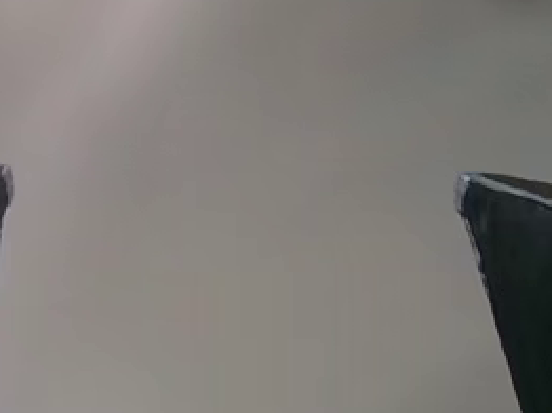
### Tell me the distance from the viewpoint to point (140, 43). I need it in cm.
20.7 cm

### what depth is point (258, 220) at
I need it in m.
0.173 m

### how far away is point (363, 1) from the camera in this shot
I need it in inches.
7.2 in

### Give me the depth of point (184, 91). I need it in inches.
7.7 in

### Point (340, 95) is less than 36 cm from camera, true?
yep

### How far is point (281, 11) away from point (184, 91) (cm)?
2.9 cm

